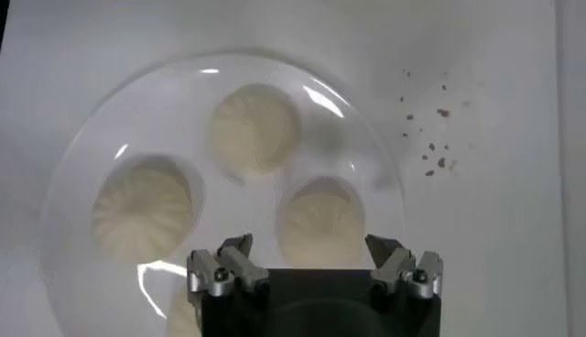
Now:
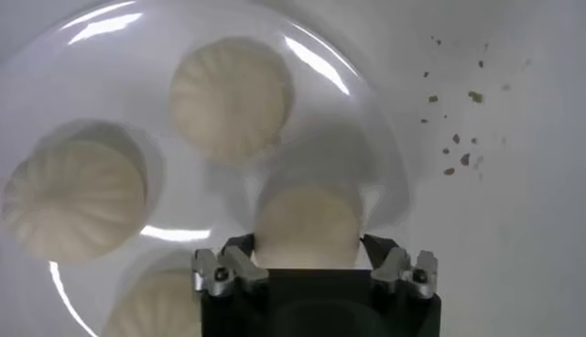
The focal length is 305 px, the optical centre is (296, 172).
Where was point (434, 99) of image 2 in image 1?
[410, 117]
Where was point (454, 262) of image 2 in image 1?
[444, 248]
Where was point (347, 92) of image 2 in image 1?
[342, 118]
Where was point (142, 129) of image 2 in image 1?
[185, 158]
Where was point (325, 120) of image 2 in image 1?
[327, 140]
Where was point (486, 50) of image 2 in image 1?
[446, 77]
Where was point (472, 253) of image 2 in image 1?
[457, 239]
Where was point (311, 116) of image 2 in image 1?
[316, 138]
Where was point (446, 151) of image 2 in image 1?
[424, 157]
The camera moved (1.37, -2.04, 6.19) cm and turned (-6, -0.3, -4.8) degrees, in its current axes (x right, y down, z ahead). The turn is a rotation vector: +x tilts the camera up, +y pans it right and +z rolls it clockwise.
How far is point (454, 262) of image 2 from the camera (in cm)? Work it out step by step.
Same point in image 1: (444, 248)
Lens distortion: small
Without the rotation = (444, 248) rotated by (6, 0.3, 4.8) degrees = (437, 227)
Shift in y = 227 − 262 = -35 px
Pixels from centre = 227 − 172 = 55 px
Depth = (focal length × move down − pixels from centre × move ahead) / shift = (305 × (-2.04) − 55 × 6.19) / (-35) = (-622.2 − 340.45) / (-35) = -962.65 / (-35) = 27.5 cm
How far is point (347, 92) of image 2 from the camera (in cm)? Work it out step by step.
Same point in image 1: (342, 118)
Lens distortion: small
Without the rotation = (342, 118) rotated by (6, 0.3, 4.8) degrees = (351, 89)
Shift in x = 351 − 347 = 4 px, too small to triangulate
Depth ≈ 23.5 cm
